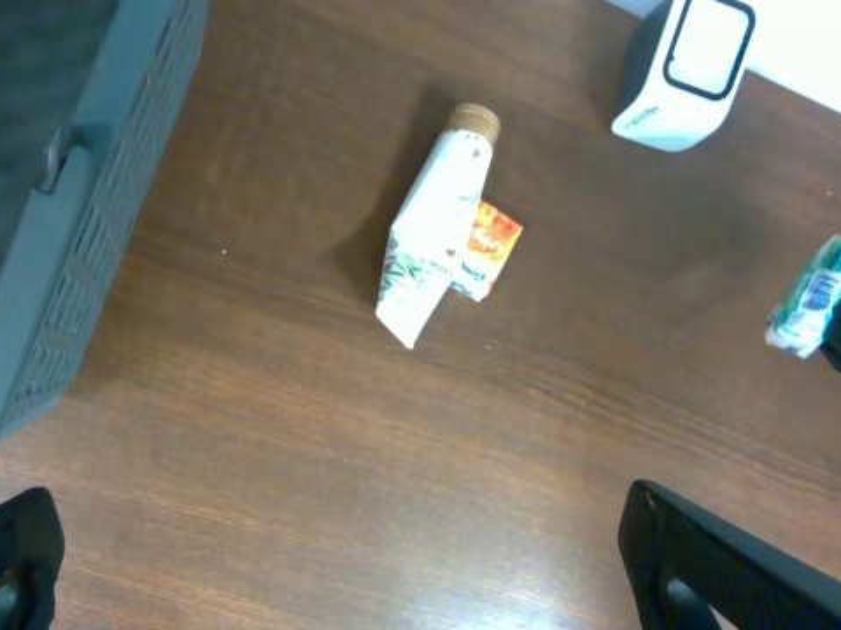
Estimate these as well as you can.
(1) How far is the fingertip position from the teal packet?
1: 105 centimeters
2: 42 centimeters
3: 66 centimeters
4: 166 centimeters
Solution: 2
